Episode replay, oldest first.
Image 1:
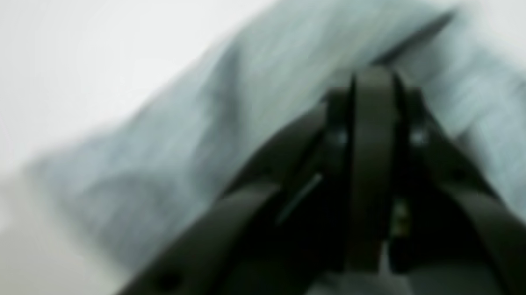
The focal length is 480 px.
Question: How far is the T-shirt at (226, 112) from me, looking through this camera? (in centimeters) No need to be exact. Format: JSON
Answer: {"value_cm": 23}

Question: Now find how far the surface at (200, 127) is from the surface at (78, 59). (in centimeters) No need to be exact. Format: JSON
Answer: {"value_cm": 5}

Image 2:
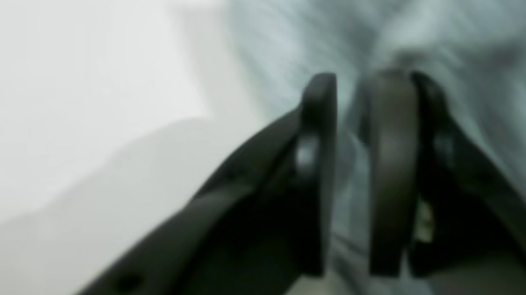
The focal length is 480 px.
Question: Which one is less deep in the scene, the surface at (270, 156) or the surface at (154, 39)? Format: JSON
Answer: {"value": "surface at (270, 156)"}

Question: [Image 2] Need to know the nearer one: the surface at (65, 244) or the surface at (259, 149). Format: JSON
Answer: {"value": "surface at (259, 149)"}

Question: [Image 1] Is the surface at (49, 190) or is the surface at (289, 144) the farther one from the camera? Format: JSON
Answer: {"value": "surface at (49, 190)"}

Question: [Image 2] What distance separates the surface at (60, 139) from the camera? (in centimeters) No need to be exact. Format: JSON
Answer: {"value_cm": 16}

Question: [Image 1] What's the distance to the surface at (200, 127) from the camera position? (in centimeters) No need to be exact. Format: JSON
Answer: {"value_cm": 22}

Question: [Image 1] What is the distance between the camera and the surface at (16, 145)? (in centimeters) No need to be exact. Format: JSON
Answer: {"value_cm": 19}

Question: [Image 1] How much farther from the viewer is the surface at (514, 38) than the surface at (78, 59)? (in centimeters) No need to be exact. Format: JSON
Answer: {"value_cm": 13}

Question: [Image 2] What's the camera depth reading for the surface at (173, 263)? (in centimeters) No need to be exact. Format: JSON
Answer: {"value_cm": 7}

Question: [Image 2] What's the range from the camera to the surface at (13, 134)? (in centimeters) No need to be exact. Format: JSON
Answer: {"value_cm": 16}

